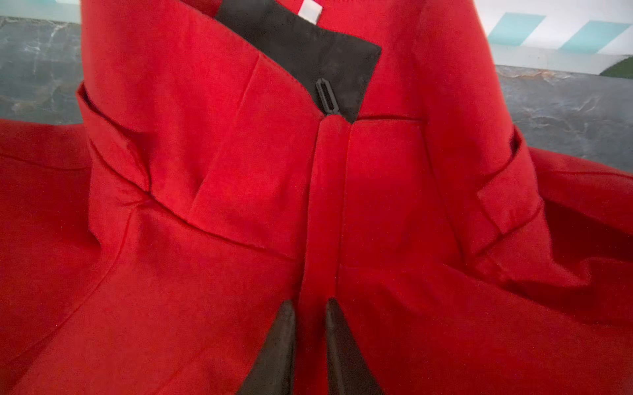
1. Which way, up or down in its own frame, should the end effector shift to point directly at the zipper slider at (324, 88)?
Up.
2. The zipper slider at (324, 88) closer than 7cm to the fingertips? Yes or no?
No.
